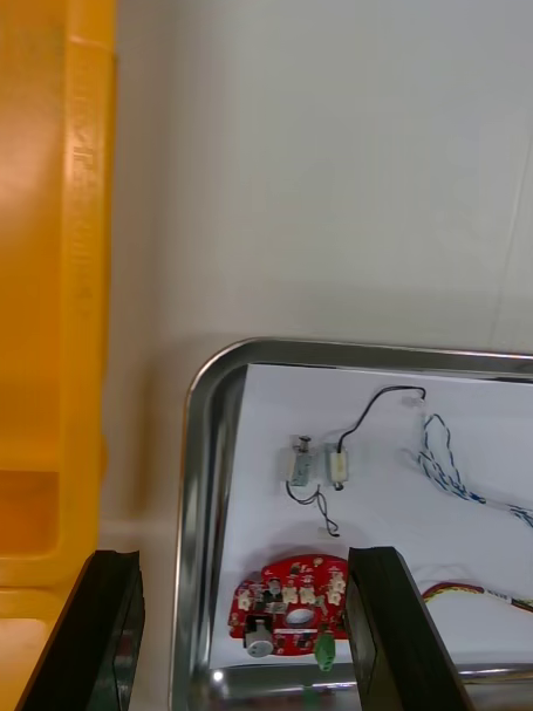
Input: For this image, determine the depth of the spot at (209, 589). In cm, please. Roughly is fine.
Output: Its depth is about 28 centimetres.
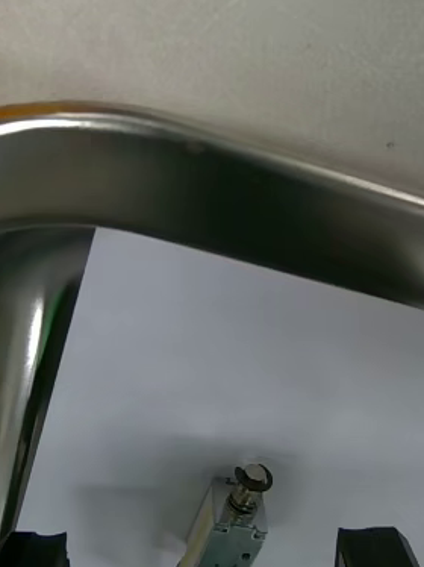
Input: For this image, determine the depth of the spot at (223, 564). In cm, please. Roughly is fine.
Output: Its depth is about 11 centimetres.
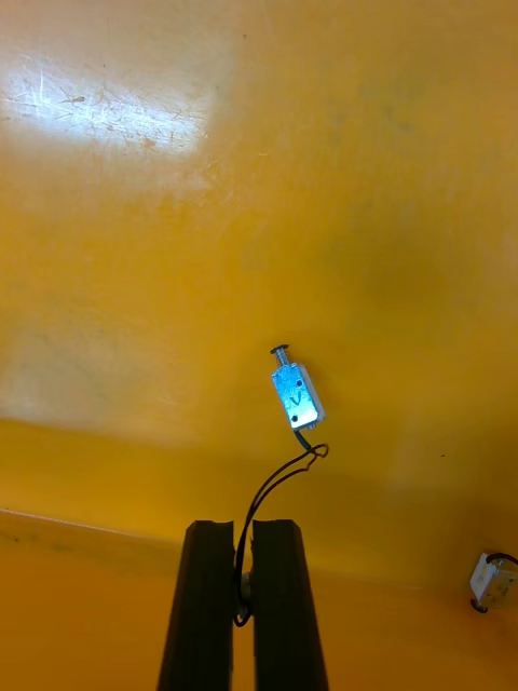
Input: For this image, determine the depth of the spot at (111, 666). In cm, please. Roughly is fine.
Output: Its depth is about 14 centimetres.
